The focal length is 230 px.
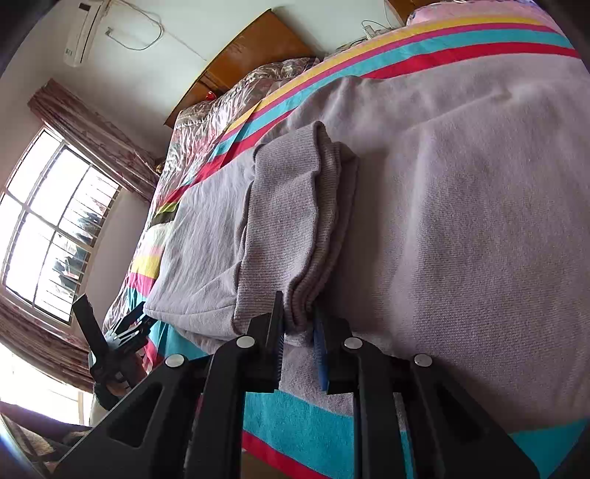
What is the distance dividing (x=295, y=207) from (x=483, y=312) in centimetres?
11.3

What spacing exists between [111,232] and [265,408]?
2.381m

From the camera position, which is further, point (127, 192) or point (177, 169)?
point (127, 192)

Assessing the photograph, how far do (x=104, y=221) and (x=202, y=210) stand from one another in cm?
224.2

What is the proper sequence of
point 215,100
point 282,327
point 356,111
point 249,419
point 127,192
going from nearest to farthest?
1. point 282,327
2. point 249,419
3. point 356,111
4. point 215,100
5. point 127,192

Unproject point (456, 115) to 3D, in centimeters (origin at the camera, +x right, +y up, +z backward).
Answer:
(11.0, 8.8, -10.9)

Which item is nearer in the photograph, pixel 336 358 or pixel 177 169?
pixel 336 358

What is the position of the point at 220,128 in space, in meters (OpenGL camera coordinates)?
(-0.486, 0.740, -1.279)

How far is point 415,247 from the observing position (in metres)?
0.104

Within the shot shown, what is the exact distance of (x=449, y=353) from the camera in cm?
7.3

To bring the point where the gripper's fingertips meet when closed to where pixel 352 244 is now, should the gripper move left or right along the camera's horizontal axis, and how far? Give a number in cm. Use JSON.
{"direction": "right", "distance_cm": 3.2}

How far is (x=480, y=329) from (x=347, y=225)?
9.6cm

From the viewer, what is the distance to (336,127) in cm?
19.2

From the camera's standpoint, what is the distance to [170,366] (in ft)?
0.198

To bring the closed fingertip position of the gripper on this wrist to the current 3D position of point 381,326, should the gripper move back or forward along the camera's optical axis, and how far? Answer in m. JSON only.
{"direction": "back", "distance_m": 0.027}

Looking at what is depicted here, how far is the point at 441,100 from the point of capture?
0.409 ft

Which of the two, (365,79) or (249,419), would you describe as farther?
(365,79)

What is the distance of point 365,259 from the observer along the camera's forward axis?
125mm

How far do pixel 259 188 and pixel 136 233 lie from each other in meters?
2.323

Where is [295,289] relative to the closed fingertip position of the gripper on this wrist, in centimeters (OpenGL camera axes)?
(-0.2, 1.3, 1.4)

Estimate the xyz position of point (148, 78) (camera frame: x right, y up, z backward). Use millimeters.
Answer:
(-1305, 1452, -1280)

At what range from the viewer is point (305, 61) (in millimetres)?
1054

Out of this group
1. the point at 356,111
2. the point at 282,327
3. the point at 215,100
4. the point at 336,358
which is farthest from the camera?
the point at 215,100

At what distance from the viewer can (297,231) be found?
0.129 meters

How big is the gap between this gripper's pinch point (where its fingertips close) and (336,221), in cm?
5.4

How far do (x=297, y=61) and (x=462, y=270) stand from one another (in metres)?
1.483

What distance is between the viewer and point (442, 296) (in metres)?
0.086
